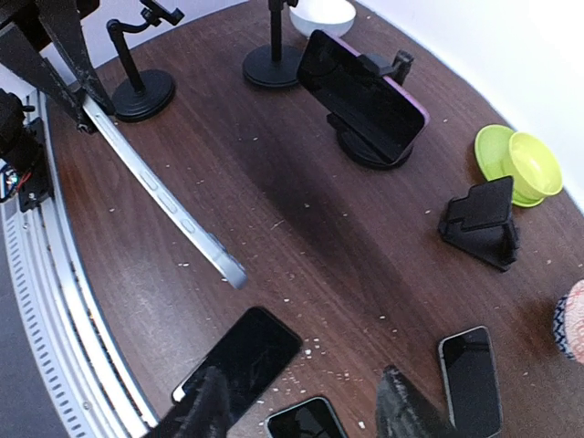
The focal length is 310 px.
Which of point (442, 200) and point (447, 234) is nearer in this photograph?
point (447, 234)

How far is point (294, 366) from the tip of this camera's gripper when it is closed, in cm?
23.6

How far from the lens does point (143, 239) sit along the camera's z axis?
352mm

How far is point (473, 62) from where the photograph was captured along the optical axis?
485mm

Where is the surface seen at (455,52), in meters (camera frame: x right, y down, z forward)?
(0.319, -0.329, 0.505)

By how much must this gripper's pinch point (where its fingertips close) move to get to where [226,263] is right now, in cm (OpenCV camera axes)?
(-3.1, -3.5, 3.5)

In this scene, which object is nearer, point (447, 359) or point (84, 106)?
point (84, 106)

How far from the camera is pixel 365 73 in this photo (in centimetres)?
25.5

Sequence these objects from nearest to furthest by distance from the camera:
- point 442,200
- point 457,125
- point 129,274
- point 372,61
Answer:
point 372,61, point 129,274, point 442,200, point 457,125

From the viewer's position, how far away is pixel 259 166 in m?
0.398

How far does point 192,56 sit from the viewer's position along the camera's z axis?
1.602 feet

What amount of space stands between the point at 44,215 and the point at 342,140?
17.80 inches

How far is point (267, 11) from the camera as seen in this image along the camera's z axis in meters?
0.557

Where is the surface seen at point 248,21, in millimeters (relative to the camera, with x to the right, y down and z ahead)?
(-97, -396, 538)

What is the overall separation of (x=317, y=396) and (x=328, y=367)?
0.035m

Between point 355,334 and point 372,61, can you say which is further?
point 355,334

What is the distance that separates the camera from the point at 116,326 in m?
0.307

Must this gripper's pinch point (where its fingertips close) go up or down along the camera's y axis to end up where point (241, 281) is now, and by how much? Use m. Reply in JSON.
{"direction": "up", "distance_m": 0.027}

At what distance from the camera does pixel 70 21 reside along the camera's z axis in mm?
103

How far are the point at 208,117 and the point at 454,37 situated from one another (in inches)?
19.31

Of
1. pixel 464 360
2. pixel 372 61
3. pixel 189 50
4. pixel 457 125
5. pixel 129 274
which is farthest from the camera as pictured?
pixel 189 50

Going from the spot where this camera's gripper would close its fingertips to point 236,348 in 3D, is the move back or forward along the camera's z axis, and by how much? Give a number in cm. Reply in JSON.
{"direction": "forward", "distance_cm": 20.9}

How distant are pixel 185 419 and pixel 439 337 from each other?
1.099ft

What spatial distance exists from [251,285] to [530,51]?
22.61 inches

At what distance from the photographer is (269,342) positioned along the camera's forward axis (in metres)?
0.306

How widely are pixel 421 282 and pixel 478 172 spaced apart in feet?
0.680

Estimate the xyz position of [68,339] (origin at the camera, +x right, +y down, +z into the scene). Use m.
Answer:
(-0.282, 0.153, 0.291)
